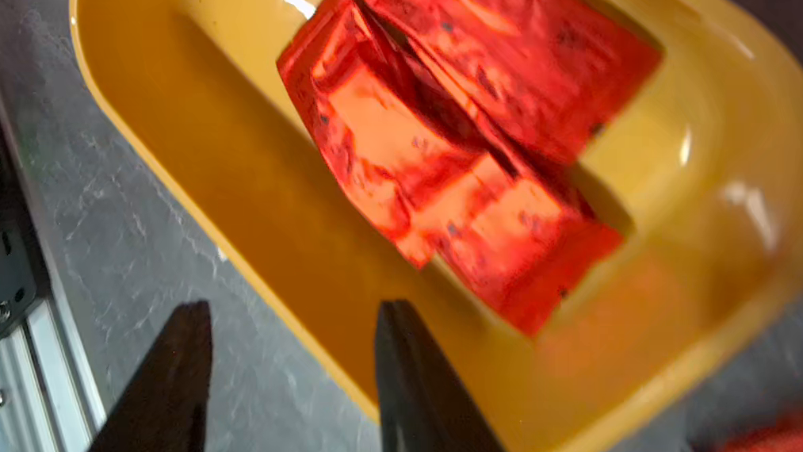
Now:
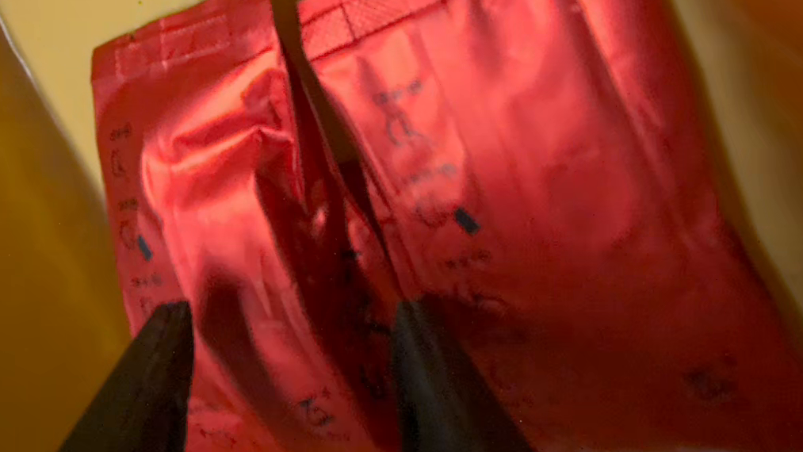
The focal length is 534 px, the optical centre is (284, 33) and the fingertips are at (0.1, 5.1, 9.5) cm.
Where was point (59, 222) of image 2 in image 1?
[261, 143]
